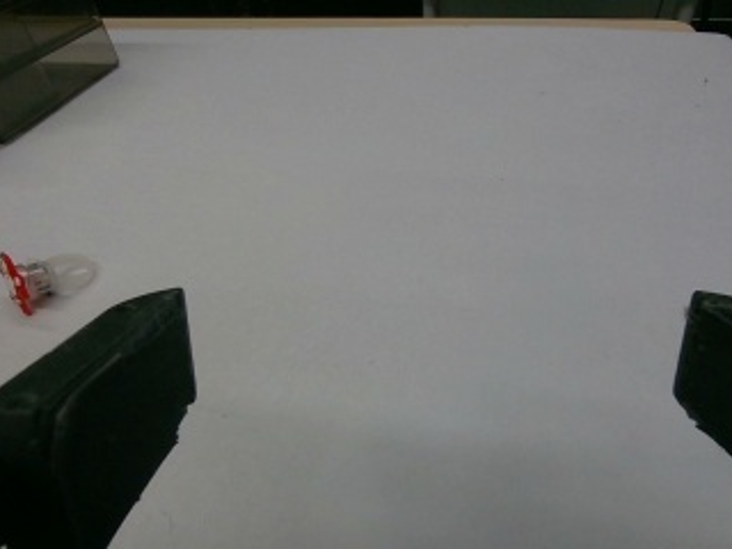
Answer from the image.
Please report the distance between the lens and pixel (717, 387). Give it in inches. 3.0 in.
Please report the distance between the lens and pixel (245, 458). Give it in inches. 6.1 in.
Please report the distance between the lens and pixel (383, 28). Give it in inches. 17.0 in.
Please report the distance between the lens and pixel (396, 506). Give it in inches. 5.5 in.
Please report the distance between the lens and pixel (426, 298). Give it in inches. 7.8 in.
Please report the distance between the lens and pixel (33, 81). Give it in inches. 13.6 in.
